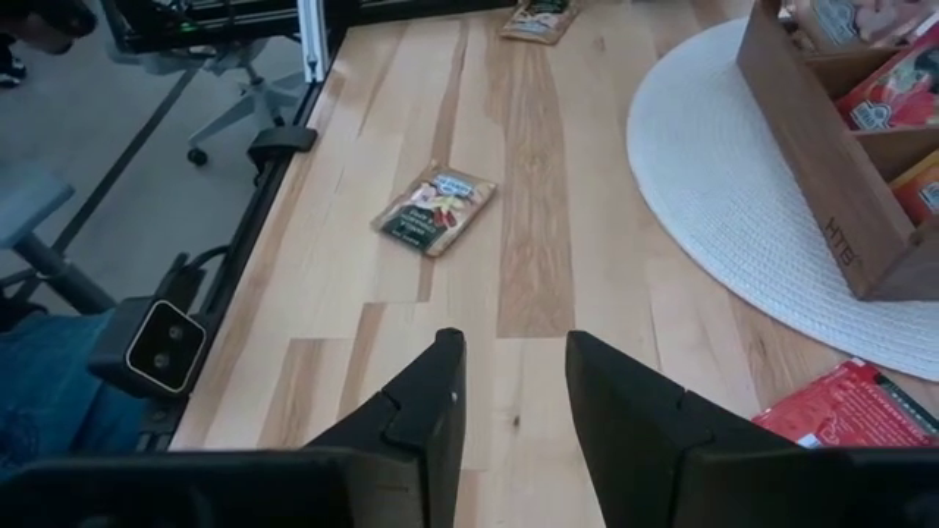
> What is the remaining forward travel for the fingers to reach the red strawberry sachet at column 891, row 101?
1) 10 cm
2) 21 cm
2
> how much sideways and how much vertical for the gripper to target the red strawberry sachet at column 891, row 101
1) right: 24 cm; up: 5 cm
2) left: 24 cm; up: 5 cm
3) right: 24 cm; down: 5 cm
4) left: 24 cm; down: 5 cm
1
